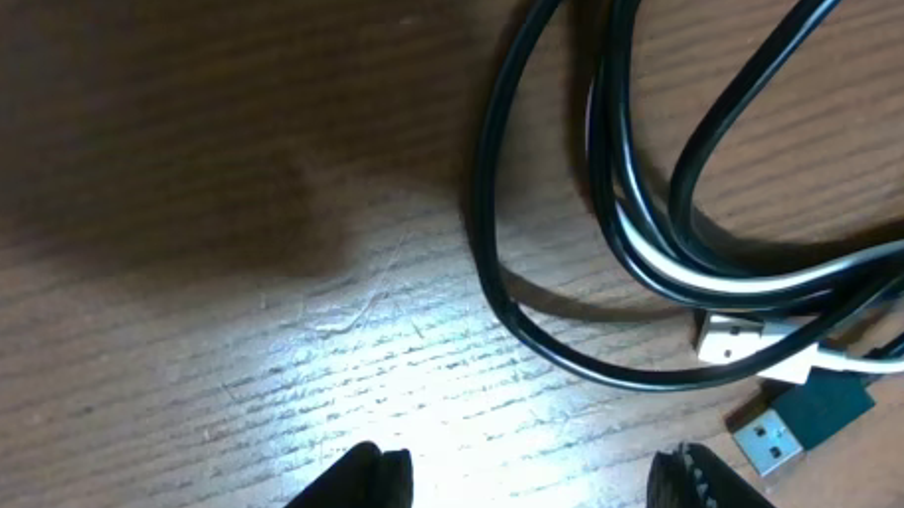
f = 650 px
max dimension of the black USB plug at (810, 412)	1.4 in
